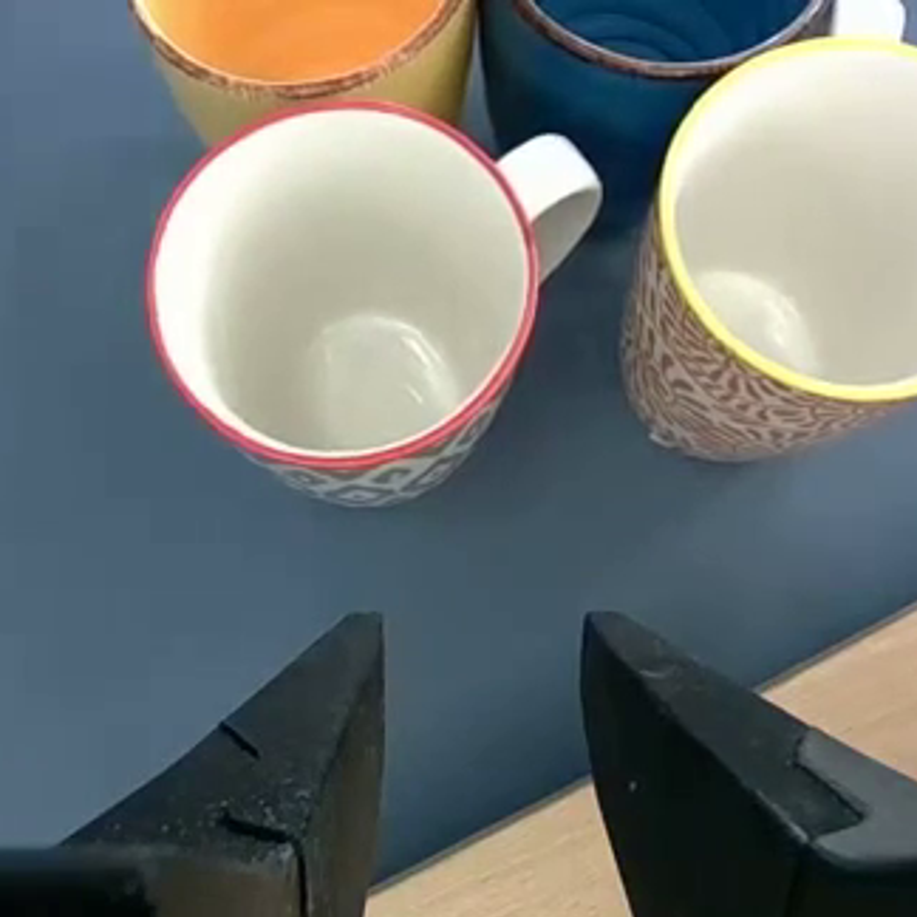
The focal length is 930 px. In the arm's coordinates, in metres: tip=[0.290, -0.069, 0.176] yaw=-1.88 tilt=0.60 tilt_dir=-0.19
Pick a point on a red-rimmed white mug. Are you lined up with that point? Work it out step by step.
Red-rimmed white mug: pixel (341, 307)
Going straight down, the gripper lands at: (501, 708)
Offset right in the image ~ -0.048 m
Offset up in the image ~ 0.120 m
Image right, in the arm's axes = (cos(yaw), sin(yaw)) = (cos(-1.88), sin(-1.88)) = (-0.304, -0.953)
Image up, in the arm's axes = (-sin(yaw), cos(yaw)) = (0.953, -0.304)
Move = offset right * image right + offset up * image up = -0.048 * (-0.304, -0.953) + 0.120 * (0.953, -0.304) = (0.129, 0.009) m
Target = tip + move = (0.290, -0.069) + (0.129, 0.009) = (0.419, -0.060) m
Length of the move = sqrt(0.129**2 + 0.009**2) = 0.129 m
Lined up (within 0.02 m)? 0.129 >= 0.02, so no
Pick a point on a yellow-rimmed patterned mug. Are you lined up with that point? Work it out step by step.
Yellow-rimmed patterned mug: pixel (850, 241)
Going straight down, the gripper lands at: (501, 708)
Offset right in the image ~ 0.097 m
Offset up in the image ~ 0.124 m
Image right, in the arm's axes = (cos(yaw), sin(yaw)) = (cos(-1.88), sin(-1.88)) = (-0.304, -0.953)
Image up, in the arm's axes = (-sin(yaw), cos(yaw)) = (0.953, -0.304)
Move = offset right * image right + offset up * image up = 0.097 * (-0.304, -0.953) + 0.124 * (0.953, -0.304) = (0.089, -0.130) m
Target = tip + move = (0.290, -0.069) + (0.089, -0.130) = (0.379, -0.199) m
Length of the move = sqrt(0.089**2 + (-0.130)**2) = 0.158 m
Lined up (within 0.02 m)? 0.158 >= 0.02, so no
